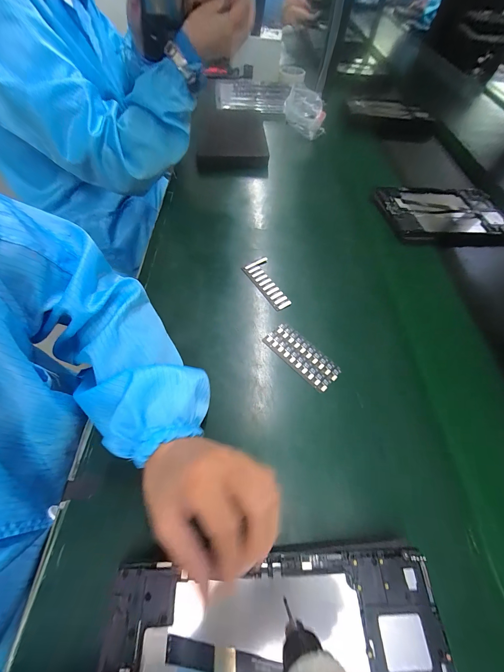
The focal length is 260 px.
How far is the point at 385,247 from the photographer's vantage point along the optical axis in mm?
449

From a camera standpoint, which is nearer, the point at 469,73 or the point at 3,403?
the point at 3,403

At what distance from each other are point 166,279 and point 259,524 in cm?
34.8

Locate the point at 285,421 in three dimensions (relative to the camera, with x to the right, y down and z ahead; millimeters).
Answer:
(36, 93, 288)

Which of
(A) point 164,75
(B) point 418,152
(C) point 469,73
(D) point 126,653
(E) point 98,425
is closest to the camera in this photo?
(D) point 126,653

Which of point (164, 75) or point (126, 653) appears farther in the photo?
point (164, 75)

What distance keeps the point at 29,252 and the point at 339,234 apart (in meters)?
0.415

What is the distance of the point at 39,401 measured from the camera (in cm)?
23.1

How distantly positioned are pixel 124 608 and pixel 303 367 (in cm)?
25.9

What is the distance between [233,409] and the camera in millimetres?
296

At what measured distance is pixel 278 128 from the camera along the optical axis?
70.8 cm

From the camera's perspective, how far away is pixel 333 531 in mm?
233

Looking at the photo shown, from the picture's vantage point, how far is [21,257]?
0.214m

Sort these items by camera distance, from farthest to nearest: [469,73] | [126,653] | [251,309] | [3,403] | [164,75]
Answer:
[469,73], [164,75], [251,309], [3,403], [126,653]

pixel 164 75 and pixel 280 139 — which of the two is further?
pixel 280 139

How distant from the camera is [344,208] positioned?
0.457m

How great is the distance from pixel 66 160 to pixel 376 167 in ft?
2.412

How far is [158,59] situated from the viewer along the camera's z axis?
0.422 m

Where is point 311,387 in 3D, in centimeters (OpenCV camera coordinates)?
(6.9, 6.1, 31.0)

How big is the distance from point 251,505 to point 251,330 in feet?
0.699

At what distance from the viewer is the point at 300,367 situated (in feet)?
1.058

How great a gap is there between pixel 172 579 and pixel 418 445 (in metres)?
0.260

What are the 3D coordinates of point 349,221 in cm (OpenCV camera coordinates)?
(16.6, -19.5, 44.8)
